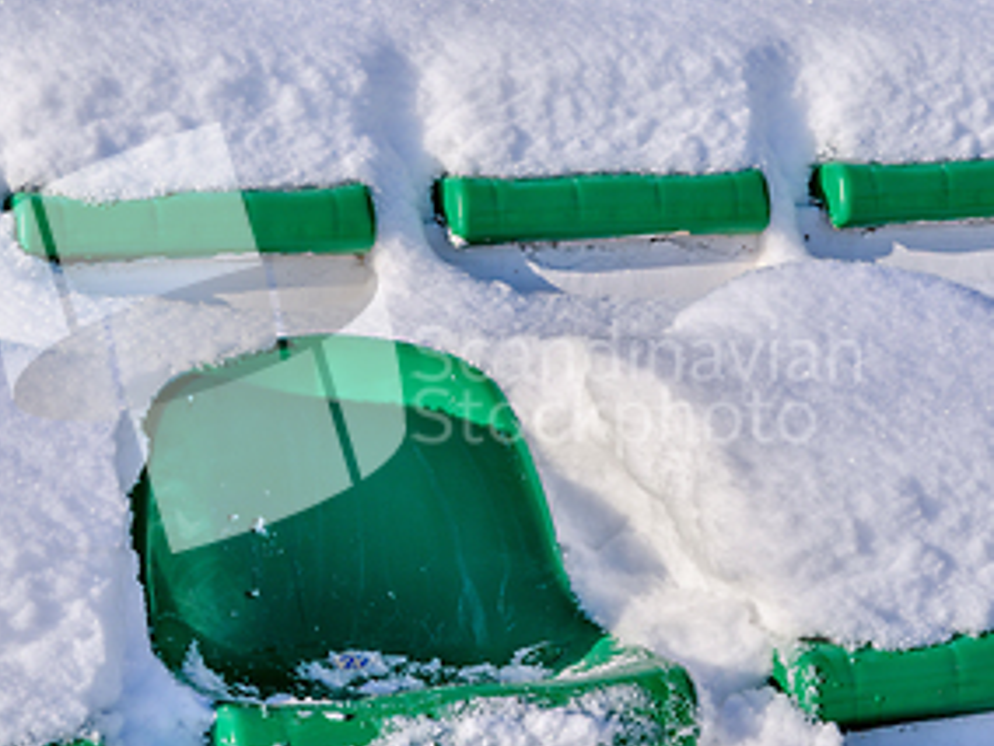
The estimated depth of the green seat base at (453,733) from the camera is one hundred seventy-six centimetres.
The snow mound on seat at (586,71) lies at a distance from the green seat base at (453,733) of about eighty-four centimetres.
